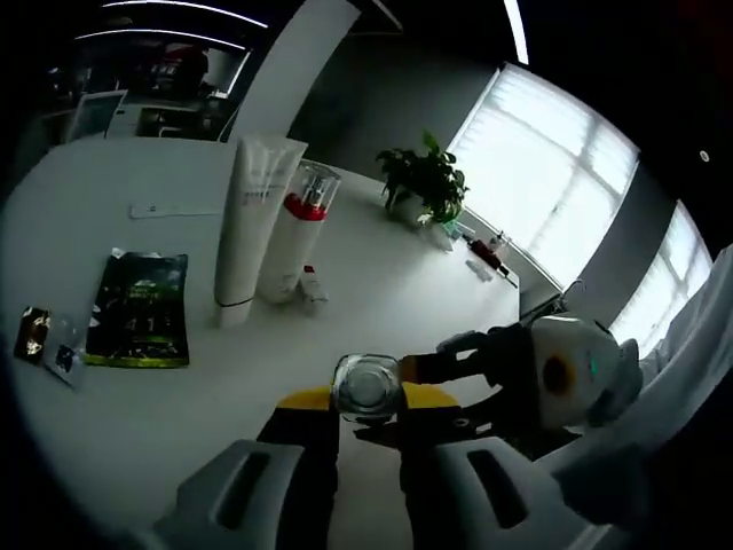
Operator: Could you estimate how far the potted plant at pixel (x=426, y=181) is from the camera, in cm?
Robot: Close to 83.7 cm.
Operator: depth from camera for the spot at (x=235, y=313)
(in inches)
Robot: Somewhere near 8.4 in.
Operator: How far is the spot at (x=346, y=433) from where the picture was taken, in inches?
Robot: Depth: 7.4 in.
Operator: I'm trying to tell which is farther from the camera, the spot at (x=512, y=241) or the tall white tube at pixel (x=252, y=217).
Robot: The spot at (x=512, y=241) is farther.
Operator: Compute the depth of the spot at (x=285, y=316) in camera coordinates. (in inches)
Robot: Close to 10.7 in.
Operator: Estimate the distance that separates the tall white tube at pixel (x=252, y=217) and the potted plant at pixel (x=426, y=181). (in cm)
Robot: approx 79.6 cm
